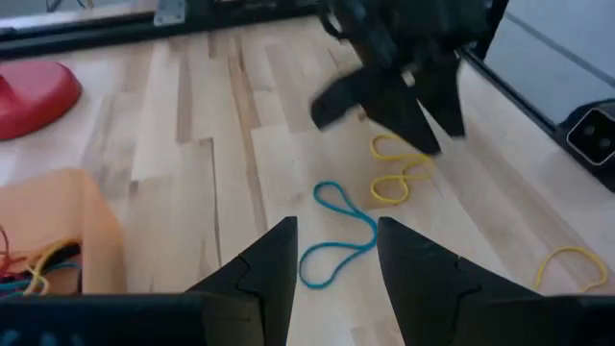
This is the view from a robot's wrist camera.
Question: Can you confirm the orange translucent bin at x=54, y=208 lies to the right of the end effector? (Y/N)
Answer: N

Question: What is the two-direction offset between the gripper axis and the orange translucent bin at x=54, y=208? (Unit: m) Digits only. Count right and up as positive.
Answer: (-0.220, -0.056)

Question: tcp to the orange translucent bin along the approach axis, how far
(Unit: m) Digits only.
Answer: 0.131

